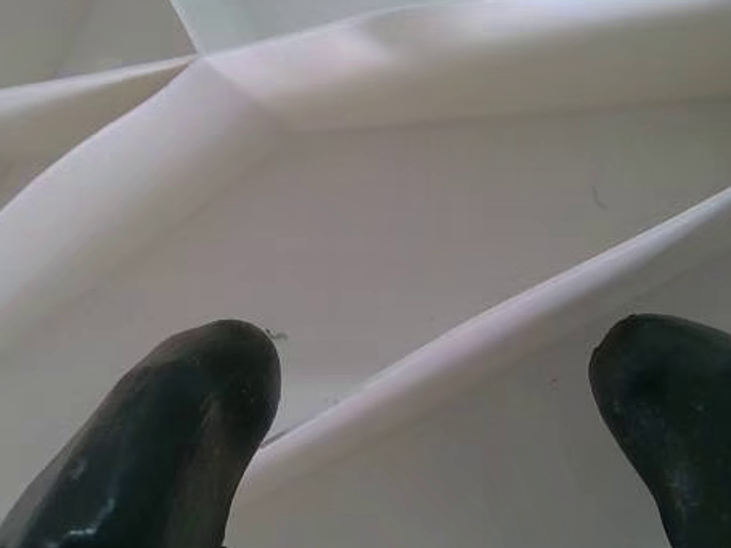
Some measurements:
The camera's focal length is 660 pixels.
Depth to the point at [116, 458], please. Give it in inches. Depth: 2.4in.
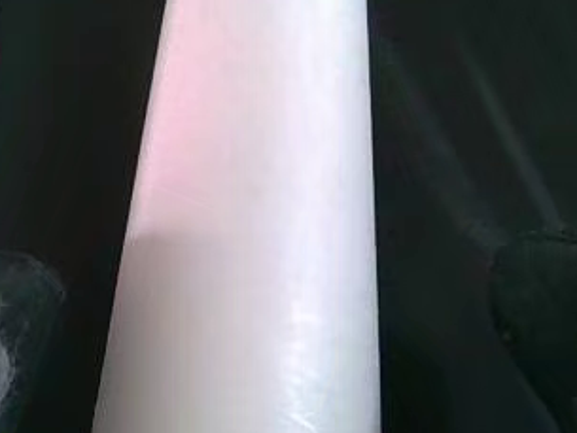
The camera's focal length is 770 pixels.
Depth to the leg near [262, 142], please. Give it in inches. Depth: 4.1in.
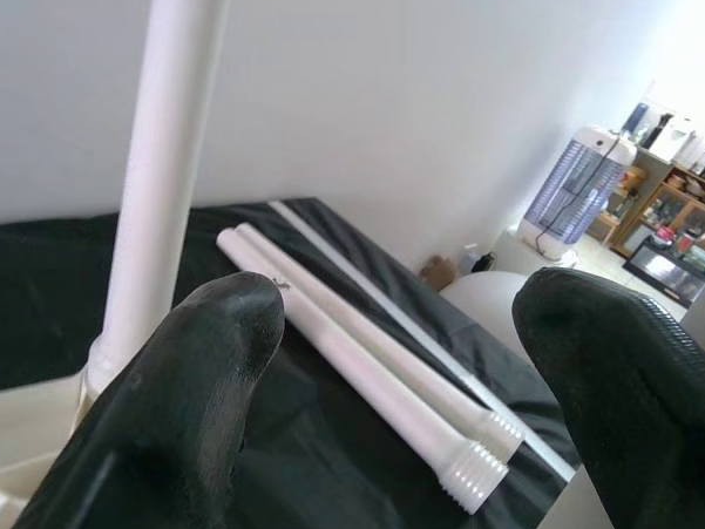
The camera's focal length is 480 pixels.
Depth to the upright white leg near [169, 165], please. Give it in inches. Depth: 9.1in.
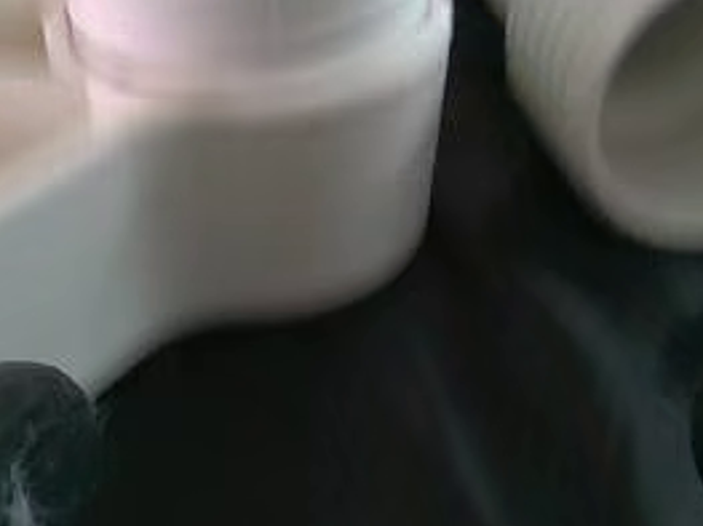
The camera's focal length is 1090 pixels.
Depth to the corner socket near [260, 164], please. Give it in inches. Depth: 5.0in.
